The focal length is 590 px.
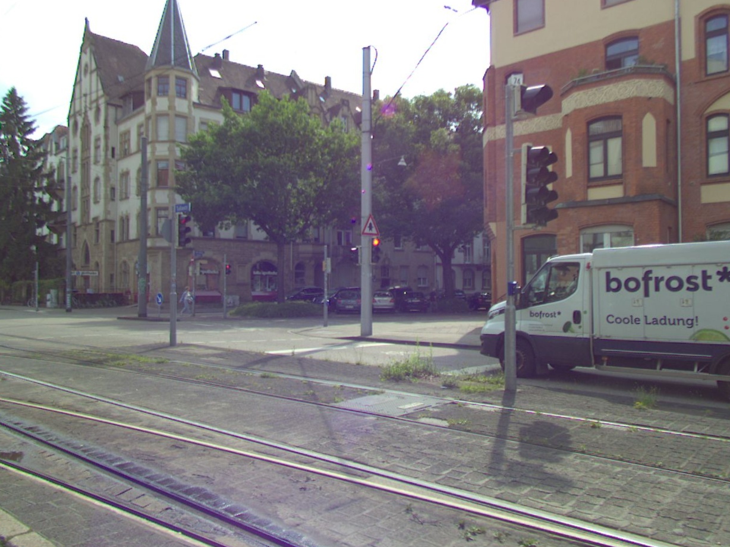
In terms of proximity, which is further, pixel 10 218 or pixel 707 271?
pixel 10 218

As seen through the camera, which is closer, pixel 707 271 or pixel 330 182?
pixel 707 271

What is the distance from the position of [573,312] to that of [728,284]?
89.7 inches

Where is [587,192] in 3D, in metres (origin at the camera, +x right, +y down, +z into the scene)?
(7.70, -2.76, 21.17)

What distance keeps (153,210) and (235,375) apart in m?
36.6

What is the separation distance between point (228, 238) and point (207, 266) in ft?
9.29

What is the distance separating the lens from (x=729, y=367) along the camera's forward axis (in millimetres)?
8613

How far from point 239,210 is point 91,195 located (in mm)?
26812

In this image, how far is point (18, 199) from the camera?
53448 millimetres

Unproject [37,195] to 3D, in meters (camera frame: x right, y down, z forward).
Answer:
(-32.48, -7.51, 56.94)

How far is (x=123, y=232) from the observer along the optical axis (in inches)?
1942

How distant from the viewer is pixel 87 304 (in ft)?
153

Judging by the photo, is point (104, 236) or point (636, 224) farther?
point (104, 236)

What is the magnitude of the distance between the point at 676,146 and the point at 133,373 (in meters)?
19.2

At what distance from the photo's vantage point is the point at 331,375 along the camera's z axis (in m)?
10.8

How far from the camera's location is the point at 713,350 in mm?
8700

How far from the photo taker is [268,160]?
109ft

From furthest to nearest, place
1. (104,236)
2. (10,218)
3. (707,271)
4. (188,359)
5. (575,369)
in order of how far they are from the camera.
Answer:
(10,218), (104,236), (188,359), (575,369), (707,271)

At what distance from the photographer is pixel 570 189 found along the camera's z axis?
21.7 metres

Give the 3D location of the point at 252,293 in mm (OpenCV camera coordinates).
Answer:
(-9930, 1715, 51707)

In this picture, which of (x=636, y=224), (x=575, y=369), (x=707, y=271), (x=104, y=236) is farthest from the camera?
(x=104, y=236)

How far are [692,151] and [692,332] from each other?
14449 millimetres

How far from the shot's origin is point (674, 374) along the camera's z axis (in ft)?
29.8
